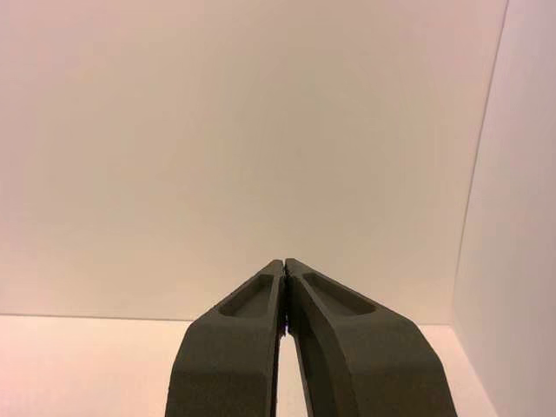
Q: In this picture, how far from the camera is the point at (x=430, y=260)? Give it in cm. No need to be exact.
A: 63 cm
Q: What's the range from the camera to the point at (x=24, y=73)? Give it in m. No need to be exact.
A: 0.53 m
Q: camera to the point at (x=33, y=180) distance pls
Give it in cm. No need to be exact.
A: 59 cm
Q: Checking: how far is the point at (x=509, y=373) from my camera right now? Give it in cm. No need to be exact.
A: 50 cm
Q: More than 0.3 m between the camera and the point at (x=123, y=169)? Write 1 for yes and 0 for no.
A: 1
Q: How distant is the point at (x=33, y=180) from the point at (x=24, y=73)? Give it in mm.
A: 170 mm
